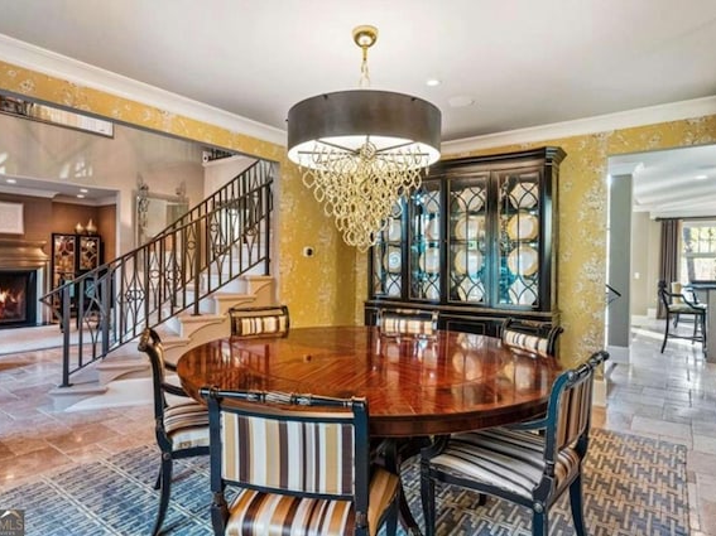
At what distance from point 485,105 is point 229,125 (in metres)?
2.19

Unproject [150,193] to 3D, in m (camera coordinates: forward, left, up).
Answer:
(7.49, 3.55, 1.28)

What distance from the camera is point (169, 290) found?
489 centimetres

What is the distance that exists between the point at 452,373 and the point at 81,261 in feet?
29.3

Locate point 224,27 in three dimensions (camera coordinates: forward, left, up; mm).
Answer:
(2381, 728, 1311)

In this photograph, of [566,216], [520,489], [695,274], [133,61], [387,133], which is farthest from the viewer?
[695,274]

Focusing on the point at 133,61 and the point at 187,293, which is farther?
the point at 187,293

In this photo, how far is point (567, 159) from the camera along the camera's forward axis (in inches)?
161

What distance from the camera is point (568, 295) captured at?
4096mm

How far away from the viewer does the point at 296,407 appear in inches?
56.0

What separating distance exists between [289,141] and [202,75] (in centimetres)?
128

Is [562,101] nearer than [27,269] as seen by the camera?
Yes

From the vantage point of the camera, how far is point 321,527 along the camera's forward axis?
132 cm

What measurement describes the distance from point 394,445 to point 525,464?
0.55m

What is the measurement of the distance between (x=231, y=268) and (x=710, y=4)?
4392 millimetres

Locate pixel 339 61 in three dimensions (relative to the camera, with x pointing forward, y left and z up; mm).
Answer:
(2781, 120, 1308)

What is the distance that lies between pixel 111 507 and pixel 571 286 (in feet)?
12.7

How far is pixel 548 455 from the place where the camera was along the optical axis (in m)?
1.55

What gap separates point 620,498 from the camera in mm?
2357

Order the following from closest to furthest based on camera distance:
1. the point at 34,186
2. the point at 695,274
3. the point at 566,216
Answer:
1. the point at 566,216
2. the point at 34,186
3. the point at 695,274

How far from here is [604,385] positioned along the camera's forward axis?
3980mm

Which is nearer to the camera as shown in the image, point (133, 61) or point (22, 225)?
point (133, 61)

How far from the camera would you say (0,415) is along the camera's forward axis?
351 centimetres
